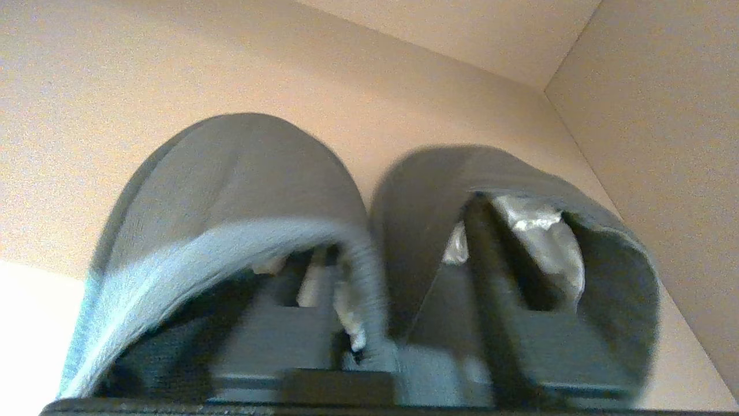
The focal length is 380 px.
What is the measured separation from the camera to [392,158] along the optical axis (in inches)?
11.63

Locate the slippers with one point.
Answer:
(364, 231)

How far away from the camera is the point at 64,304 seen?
142 millimetres

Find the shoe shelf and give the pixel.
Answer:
(646, 115)

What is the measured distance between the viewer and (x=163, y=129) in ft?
0.78

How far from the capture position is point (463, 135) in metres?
0.36
